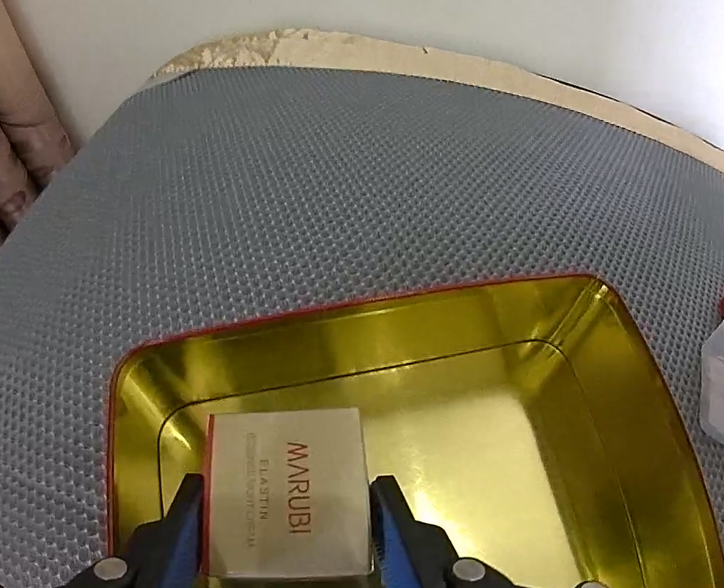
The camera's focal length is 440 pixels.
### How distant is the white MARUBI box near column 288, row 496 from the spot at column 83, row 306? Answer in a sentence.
I get 0.160 metres.

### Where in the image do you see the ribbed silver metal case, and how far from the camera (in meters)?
I don't see a ribbed silver metal case.

